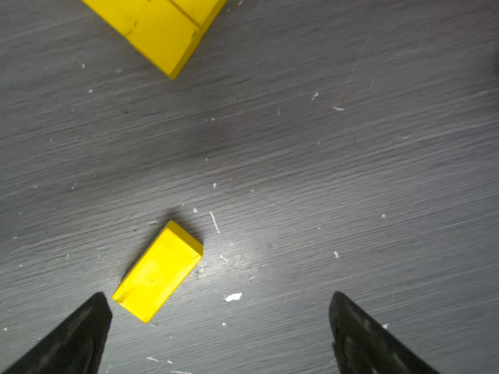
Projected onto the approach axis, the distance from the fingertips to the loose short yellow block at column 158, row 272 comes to 4.2 cm.
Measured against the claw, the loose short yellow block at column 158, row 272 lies left.
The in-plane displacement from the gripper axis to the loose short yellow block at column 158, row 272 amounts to 4.4 cm to the left and 3.1 cm down.
